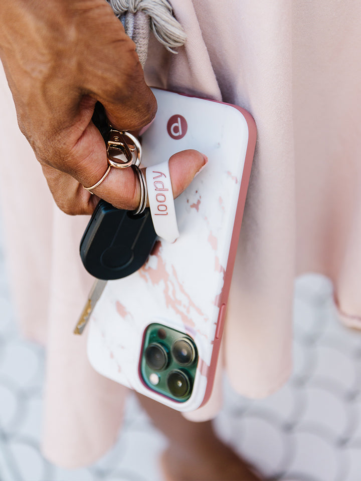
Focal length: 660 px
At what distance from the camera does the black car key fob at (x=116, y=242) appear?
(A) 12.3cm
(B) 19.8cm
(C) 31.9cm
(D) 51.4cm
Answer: C
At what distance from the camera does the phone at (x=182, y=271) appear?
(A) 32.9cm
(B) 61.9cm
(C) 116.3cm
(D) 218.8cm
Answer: A
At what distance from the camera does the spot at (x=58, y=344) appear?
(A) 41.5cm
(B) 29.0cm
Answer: A
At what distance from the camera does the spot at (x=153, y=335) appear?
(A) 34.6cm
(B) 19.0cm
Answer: A
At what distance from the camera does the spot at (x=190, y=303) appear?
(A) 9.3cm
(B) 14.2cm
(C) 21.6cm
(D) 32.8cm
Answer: D
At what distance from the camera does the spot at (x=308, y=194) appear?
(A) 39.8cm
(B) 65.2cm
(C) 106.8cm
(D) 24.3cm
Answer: A
